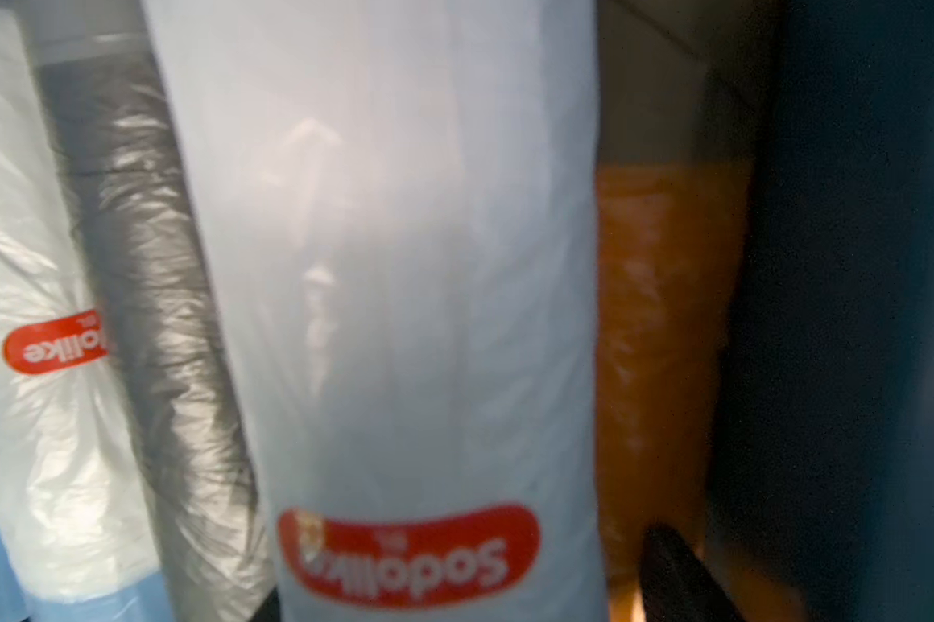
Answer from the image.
If a tool sweeps the grey roll @ (x=134, y=208) leftward in the camera image, does the grey roll @ (x=134, y=208) get closer to the orange roll @ (x=663, y=309)?
no

If this image had been mistakenly mirrored left-to-right, on which side of the orange roll @ (x=663, y=309) would the grey roll @ (x=134, y=208) appear, left or right?
right

Suppose a haze effect is added that grows stronger toward the top of the picture; which of the orange roll @ (x=663, y=309) or the grey roll @ (x=134, y=208) looks hazier?
the grey roll

